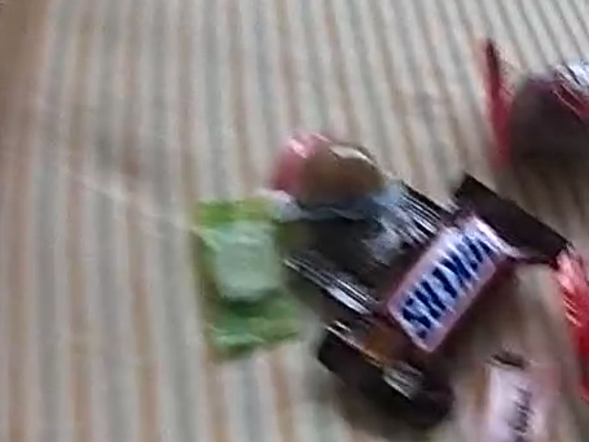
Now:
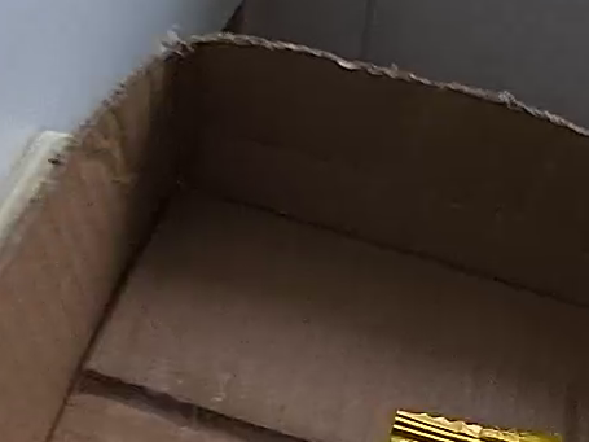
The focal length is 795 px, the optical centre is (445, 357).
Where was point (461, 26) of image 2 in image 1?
out of view
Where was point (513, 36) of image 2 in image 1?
out of view
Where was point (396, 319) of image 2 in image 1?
out of view
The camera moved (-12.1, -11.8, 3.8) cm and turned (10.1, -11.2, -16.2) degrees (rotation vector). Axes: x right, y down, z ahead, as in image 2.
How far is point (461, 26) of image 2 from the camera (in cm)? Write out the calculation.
Same point in image 1: out of view, so can't triangulate
Estimated depth ≈ 62.0 cm
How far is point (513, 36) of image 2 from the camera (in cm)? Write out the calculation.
Same point in image 1: out of view, so can't triangulate
Estimated depth ≈ 62.2 cm
